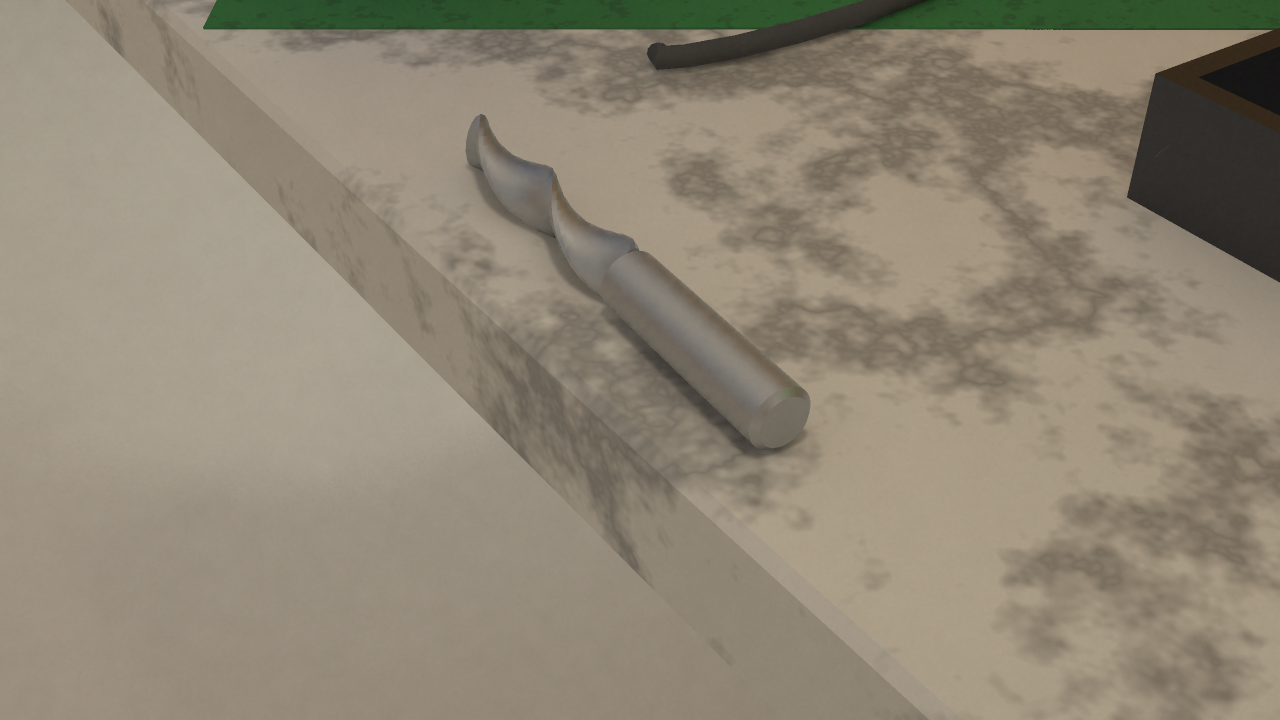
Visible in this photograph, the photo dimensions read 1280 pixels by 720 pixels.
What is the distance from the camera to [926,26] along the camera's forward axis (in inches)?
13.72

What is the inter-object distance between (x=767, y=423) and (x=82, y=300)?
134.8cm

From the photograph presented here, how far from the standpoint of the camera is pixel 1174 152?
27.6cm

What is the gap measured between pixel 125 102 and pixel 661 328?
167.6 centimetres

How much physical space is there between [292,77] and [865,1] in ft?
0.425

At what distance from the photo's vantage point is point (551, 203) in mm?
266

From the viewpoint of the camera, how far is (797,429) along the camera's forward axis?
22.8cm

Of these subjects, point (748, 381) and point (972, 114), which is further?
point (972, 114)

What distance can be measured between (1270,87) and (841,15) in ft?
0.313

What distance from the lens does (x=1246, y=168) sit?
0.866 feet

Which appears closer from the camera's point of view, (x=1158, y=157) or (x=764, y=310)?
(x=764, y=310)

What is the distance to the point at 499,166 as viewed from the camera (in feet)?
0.922

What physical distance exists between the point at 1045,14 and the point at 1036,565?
0.185 m

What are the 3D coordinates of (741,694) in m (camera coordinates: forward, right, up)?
(1.070, 0.071, -0.235)

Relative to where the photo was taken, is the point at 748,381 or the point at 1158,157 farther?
the point at 1158,157

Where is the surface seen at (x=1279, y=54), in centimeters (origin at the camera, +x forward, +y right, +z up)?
(28.4, 12.0, 5.7)

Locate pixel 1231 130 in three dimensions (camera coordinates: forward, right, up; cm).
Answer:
(26.4, 10.3, 4.0)

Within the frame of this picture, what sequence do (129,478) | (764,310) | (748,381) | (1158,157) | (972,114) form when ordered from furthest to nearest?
(129,478) → (972,114) → (1158,157) → (764,310) → (748,381)

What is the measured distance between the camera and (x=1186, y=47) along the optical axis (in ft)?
1.121

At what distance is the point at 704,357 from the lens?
232 mm

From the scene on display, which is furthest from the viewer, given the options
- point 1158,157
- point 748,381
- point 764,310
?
point 1158,157

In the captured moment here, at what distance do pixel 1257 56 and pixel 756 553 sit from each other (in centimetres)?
14.4

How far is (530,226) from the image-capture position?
0.278m
